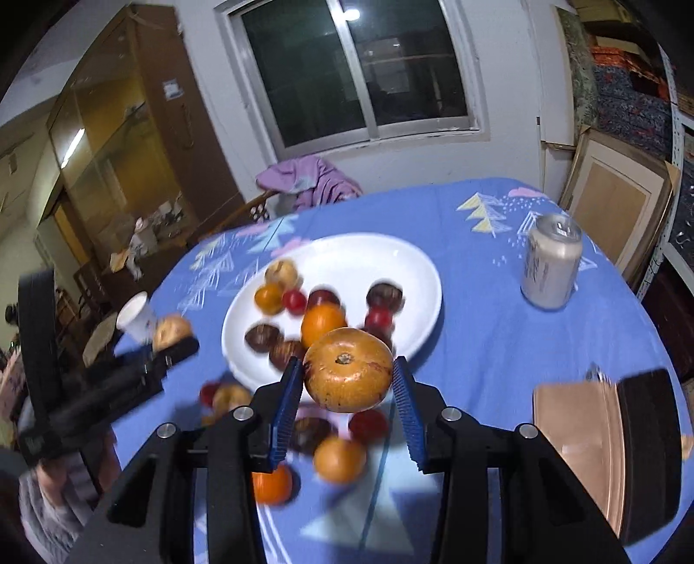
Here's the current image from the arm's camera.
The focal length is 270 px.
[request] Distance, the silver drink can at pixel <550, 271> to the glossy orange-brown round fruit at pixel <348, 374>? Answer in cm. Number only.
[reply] 22.4
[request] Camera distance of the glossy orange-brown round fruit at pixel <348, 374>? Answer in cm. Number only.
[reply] 11.6
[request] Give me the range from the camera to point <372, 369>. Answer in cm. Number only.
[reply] 11.7
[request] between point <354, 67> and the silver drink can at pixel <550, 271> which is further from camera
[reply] point <354, 67>
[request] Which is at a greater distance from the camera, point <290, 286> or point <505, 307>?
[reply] point <290, 286>
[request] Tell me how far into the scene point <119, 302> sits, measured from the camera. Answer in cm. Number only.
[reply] 132.7
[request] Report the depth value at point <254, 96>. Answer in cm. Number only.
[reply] 108.9
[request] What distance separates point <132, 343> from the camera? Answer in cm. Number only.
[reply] 38.5
